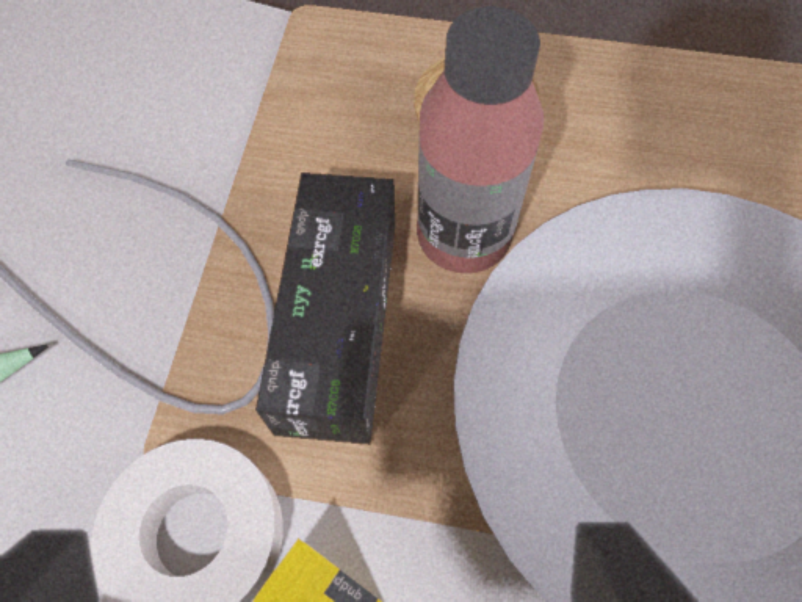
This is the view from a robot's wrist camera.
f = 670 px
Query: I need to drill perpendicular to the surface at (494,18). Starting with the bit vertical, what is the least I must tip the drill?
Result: 0°.
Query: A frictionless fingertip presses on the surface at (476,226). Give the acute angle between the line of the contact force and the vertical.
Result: 90°.
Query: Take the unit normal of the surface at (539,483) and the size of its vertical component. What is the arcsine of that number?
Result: 67°.
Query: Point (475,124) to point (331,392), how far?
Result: 4.2 inches.
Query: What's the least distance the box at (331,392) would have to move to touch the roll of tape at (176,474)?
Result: 0.6 inches.
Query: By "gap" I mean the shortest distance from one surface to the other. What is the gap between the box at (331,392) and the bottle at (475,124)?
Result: 0.4 inches.
